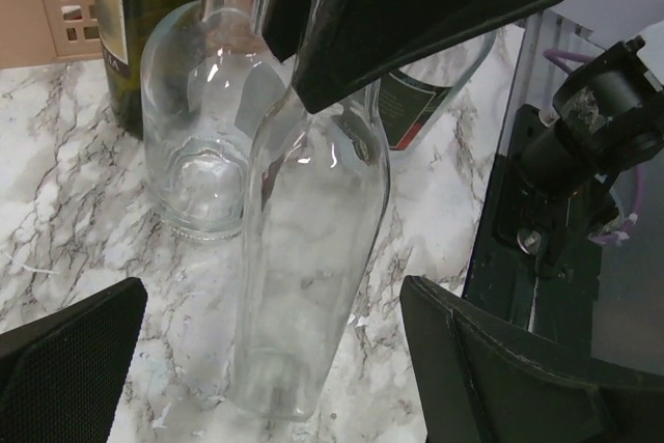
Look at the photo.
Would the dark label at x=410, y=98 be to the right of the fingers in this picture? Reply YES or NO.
YES.
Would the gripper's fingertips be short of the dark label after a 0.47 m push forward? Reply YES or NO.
NO.
